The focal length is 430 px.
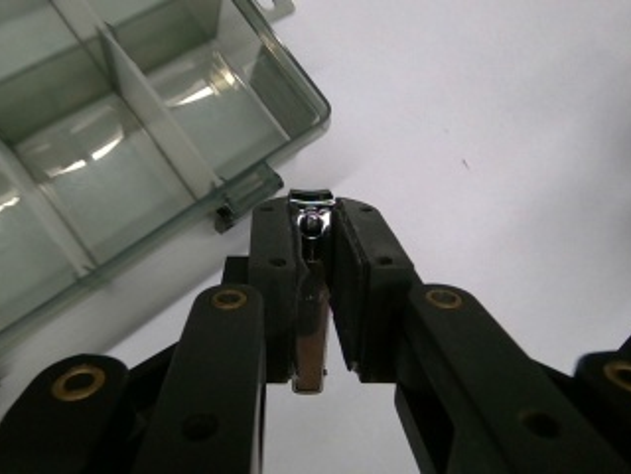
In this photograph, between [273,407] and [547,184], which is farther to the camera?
[547,184]

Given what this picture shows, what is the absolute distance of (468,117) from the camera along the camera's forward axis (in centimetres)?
22.2

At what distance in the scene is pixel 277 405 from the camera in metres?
0.169

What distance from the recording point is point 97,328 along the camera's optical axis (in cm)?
15.4

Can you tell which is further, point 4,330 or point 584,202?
point 584,202

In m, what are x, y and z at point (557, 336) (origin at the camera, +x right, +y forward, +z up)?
(0.117, 0.215, -0.048)

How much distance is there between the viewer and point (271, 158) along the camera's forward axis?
0.142 metres

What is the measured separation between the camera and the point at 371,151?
7.94 inches

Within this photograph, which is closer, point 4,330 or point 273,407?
point 4,330

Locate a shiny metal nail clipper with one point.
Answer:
(312, 297)

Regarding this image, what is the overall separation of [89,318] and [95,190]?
49 millimetres

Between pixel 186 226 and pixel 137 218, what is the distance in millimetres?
39

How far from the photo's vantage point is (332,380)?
0.177 m

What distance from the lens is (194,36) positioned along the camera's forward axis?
0.170 metres

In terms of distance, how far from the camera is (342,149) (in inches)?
7.76

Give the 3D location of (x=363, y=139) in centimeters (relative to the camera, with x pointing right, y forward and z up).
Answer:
(2.2, 20.1, 4.5)

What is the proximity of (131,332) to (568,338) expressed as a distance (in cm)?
20.3

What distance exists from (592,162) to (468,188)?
8.2cm
